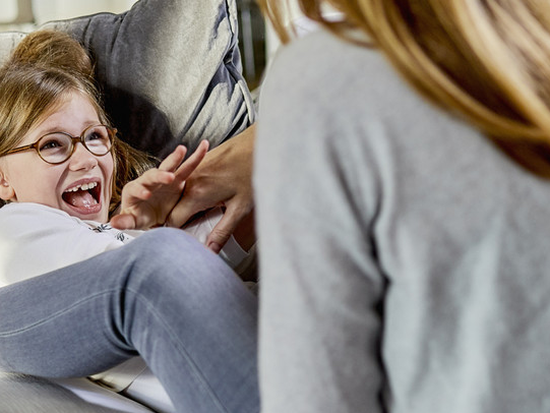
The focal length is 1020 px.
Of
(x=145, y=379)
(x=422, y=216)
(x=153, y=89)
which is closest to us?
(x=422, y=216)

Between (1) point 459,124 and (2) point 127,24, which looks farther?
(2) point 127,24

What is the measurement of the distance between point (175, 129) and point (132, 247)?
2.02 feet

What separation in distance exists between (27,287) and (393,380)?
0.51m

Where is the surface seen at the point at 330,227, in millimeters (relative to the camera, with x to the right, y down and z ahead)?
(39, 14, 707)

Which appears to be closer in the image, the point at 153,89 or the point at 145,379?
the point at 145,379

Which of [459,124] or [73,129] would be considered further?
[73,129]

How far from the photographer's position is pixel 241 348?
3.03ft

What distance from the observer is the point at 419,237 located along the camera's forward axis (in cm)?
69

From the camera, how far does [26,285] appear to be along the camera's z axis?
1130 mm

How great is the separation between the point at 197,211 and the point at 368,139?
816 mm

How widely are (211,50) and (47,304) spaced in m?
0.67

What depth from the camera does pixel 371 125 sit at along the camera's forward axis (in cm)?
69

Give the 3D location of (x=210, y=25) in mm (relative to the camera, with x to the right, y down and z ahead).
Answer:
(-103, -289, 1636)

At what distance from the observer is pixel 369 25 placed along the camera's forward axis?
720 millimetres

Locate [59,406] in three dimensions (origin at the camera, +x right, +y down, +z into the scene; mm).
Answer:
(-242, 224, 1150)

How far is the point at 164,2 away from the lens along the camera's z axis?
1660 mm

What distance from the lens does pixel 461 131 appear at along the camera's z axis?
27.3 inches

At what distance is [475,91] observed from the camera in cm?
70

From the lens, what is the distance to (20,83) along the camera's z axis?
4.79ft

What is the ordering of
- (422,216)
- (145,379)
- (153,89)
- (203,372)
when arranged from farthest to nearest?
(153,89), (145,379), (203,372), (422,216)

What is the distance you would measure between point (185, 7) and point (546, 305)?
1077mm

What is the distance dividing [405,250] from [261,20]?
5.34 metres
